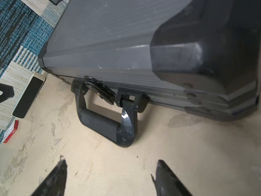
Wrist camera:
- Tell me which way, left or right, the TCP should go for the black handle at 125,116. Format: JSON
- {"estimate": "right"}
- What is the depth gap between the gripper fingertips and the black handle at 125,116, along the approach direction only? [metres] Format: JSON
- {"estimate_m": 0.079}
